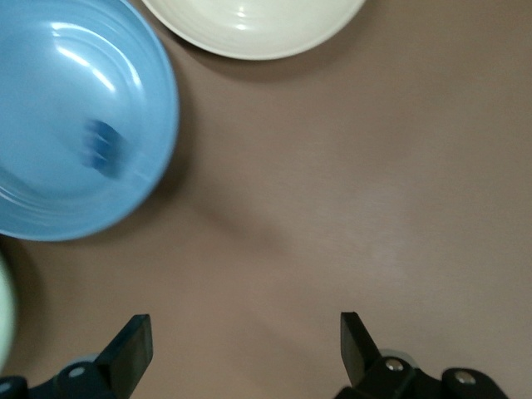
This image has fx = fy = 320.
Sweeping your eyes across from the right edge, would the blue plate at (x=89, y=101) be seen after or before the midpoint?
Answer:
after
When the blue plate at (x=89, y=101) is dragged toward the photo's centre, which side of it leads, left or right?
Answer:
right
